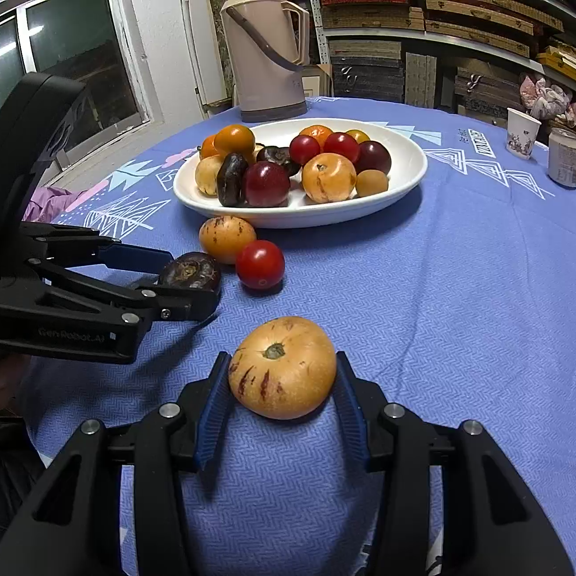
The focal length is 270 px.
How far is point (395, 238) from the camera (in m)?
0.189
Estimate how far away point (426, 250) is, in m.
0.176
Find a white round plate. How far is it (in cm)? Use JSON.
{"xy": [409, 165], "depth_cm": 22.6}
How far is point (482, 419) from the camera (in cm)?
9.4
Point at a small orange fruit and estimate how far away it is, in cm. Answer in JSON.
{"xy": [315, 130], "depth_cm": 23.9}
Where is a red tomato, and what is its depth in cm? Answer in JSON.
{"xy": [261, 261], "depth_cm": 15.7}
